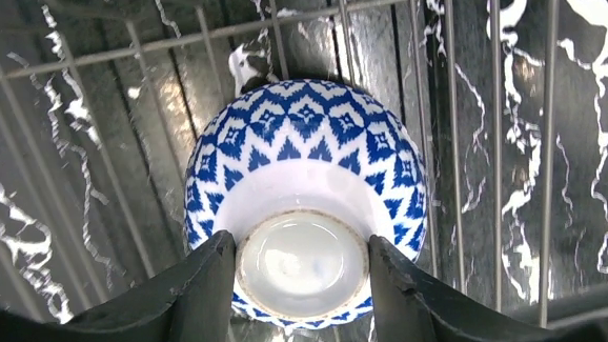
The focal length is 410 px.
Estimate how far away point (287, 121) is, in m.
0.152
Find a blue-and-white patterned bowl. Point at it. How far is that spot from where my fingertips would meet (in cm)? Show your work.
Where the fingertips would meet: pixel (305, 242), depth ≈ 14.9 cm
Blue-and-white patterned bowl: pixel (301, 147), depth ≈ 14.7 cm
Ahead = object depth − fingertip depth = 14.7 − 14.9 = -0.2 cm
Right of the fingertips ≈ -0.1 cm
Down from the fingertips ≈ -3.4 cm
Distance = √(ahead² + right² + down²) = √((-0.2)² + (-0.1)² + (-3.4)²) = 3.4 cm
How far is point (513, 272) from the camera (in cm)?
25.9
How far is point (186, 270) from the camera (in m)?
0.101
